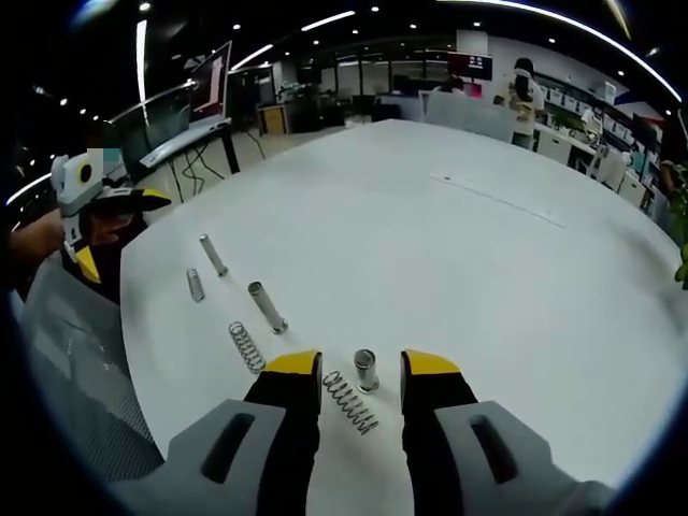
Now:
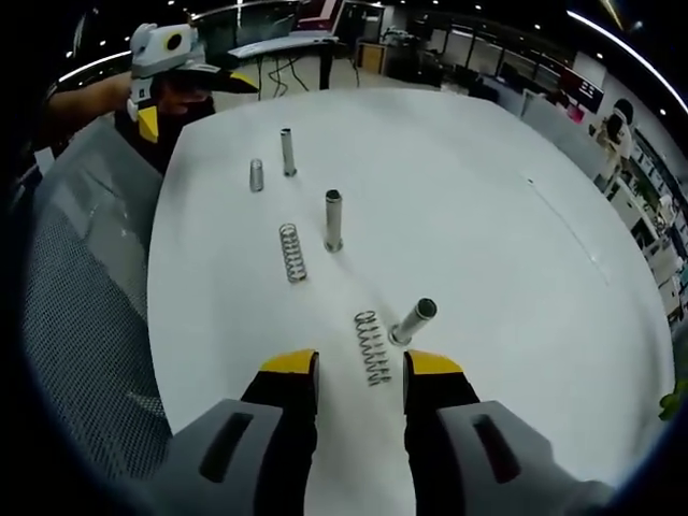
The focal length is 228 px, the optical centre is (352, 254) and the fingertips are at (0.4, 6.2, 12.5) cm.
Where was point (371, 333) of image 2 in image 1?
[343, 391]
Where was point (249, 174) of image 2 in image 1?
[189, 285]
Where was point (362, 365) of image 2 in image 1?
[348, 419]
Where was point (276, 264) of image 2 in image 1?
[237, 362]
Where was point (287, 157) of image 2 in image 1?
[214, 259]
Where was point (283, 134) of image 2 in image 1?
[203, 240]
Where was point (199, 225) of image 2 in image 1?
[163, 346]
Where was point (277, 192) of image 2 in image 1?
[217, 295]
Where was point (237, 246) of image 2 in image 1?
[200, 356]
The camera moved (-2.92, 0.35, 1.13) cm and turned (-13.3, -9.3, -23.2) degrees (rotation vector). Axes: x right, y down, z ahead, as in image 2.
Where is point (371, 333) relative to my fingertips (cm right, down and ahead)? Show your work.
In image 1: (343, 391)
Lens distortion: too large to triangulate
Depth by eye ≈ 15.4 cm
Right of the camera ≈ 1.3 cm
Down from the camera ≈ 5.6 cm
From the fingertips = (right, down, depth) − fingertips = (1.3, 5.6, 15.4) − (0.4, 6.2, 12.5) = (0.9, -0.6, 2.9) cm
Between the fingers? no
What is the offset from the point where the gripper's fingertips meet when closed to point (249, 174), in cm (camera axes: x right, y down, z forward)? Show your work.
In image 1: (189, 285)
Lens distortion: too large to triangulate
Depth by eye ≈ 25.2 cm
Right of the camera ≈ -12.8 cm
Down from the camera ≈ -10.0 cm
From the fingertips = (right, down, depth) − fingertips = (-12.8, -10.0, 25.2) − (0.4, 6.2, 12.5) = (-13.2, -16.2, 12.7) cm
Between the fingers? no
